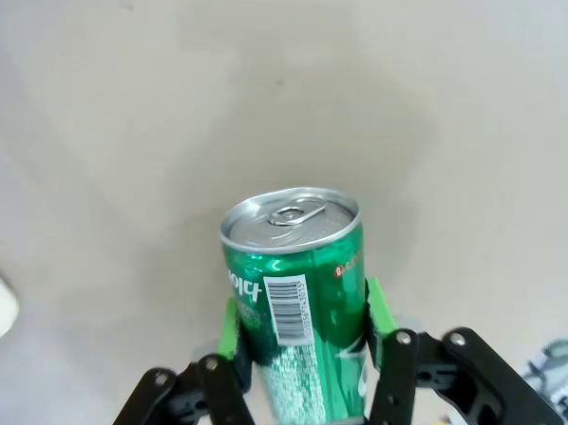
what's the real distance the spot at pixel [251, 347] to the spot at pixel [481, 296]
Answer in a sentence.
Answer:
A straight line from the spot at pixel [251, 347] to the spot at pixel [481, 296] would be 7 inches long.
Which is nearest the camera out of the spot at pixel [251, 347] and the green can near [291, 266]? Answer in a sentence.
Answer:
Of the spot at pixel [251, 347] and the green can near [291, 266], the shallower in depth is the green can near [291, 266].
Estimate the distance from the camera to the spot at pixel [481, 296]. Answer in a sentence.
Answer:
The photo places the spot at pixel [481, 296] at a depth of 9 inches.
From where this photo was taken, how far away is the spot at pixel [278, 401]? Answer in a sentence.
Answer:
In this image, the depth of the spot at pixel [278, 401] is roughly 5 inches.
